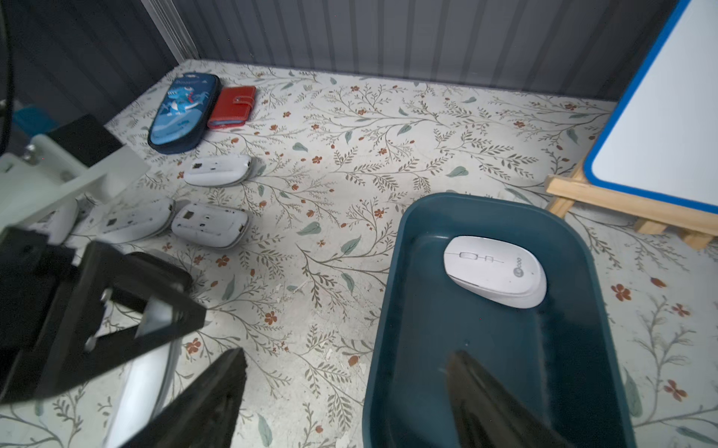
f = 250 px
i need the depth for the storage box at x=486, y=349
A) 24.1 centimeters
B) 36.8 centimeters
A) 24.1 centimeters

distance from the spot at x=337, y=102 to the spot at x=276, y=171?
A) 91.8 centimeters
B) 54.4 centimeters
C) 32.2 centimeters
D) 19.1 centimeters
D) 19.1 centimeters

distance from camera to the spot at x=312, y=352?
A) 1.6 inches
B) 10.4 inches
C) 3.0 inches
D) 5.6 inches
B) 10.4 inches

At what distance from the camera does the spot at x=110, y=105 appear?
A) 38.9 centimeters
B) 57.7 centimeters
B) 57.7 centimeters

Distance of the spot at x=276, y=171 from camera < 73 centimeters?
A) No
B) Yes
B) Yes

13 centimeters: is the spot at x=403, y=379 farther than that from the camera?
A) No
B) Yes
B) Yes

